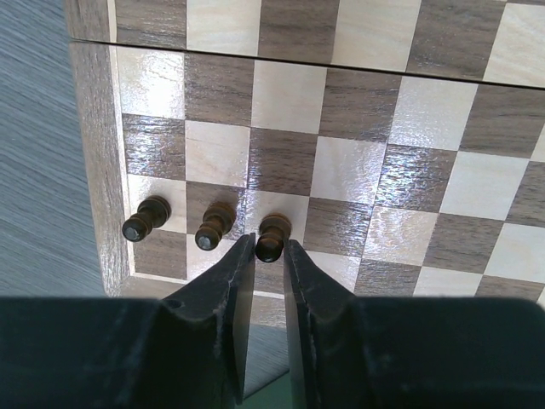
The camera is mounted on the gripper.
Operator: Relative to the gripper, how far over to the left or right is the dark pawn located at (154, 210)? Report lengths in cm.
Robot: Should be 5.5 centimetres to the left.
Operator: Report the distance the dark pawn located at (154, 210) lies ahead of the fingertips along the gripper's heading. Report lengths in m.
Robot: Close to 0.019 metres.
